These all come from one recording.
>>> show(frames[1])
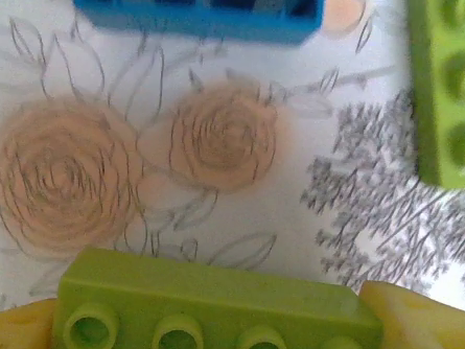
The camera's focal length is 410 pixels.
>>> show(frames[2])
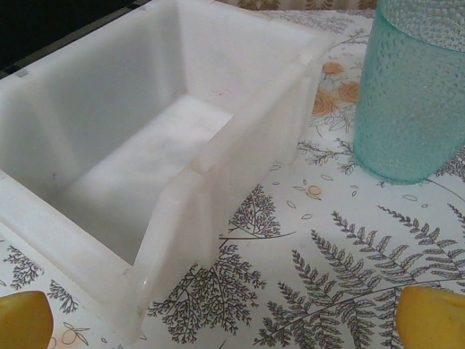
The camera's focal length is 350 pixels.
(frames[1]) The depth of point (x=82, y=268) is 8.1 centimeters.
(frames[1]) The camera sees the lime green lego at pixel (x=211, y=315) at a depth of 7.6 centimeters.
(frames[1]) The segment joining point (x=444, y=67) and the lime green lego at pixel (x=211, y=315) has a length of 7.4 centimeters.
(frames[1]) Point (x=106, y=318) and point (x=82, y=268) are 1.3 centimeters apart.
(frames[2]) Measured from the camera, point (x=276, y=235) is 20.3 centimeters away.
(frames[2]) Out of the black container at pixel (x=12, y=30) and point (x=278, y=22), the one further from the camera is the black container at pixel (x=12, y=30).
